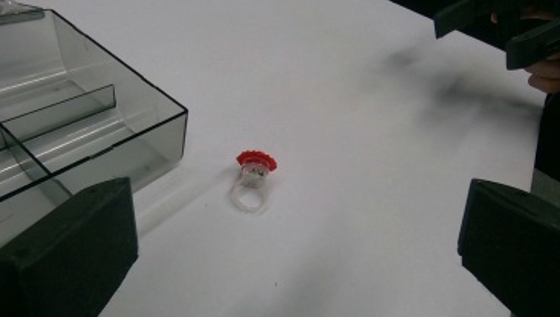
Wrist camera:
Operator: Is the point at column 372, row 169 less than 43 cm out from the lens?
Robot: yes
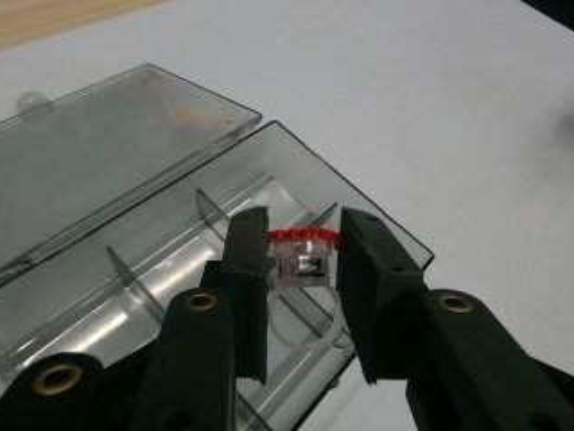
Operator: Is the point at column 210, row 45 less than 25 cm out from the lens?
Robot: no
